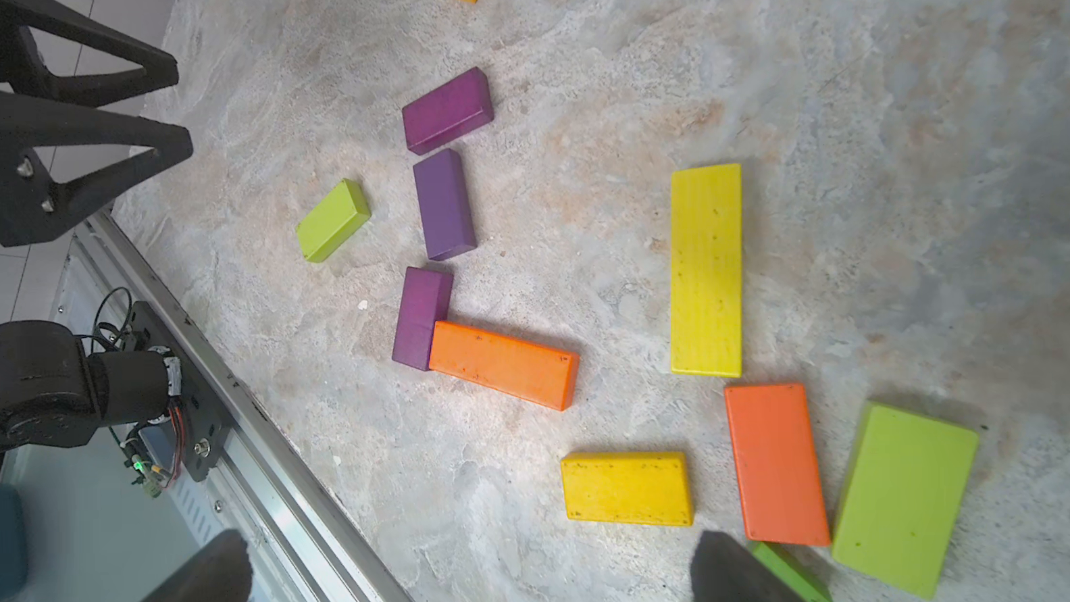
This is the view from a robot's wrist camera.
The true width of the long orange block at x=505, y=363 is 2.9 cm.
Along the camera's viewing axis, the purple block at x=456, y=107 is 29.1 cm out.
At full length, the purple block at x=456, y=107 measures close to 6.3 cm.
